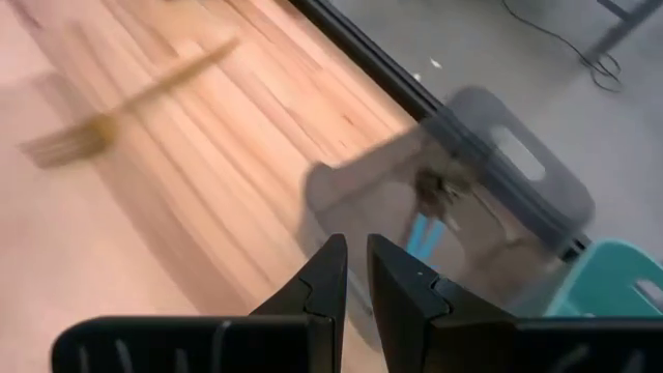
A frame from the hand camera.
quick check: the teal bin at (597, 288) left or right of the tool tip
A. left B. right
B. right

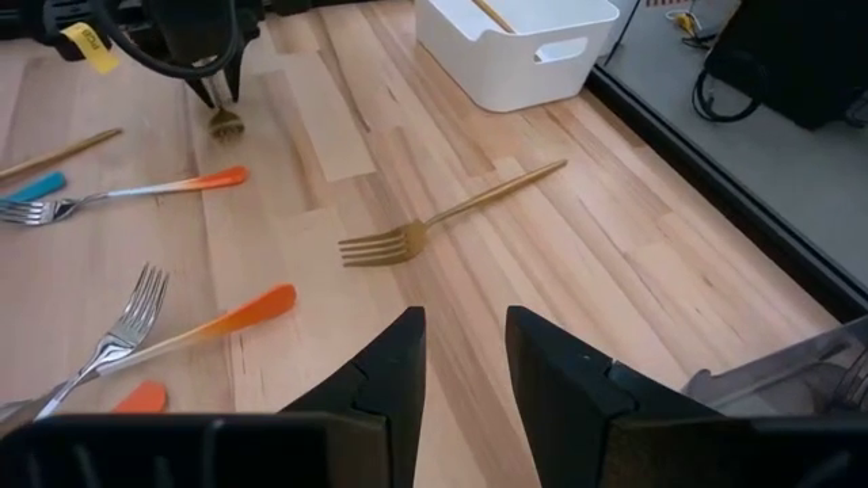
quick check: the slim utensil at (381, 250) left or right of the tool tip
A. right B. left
B. left

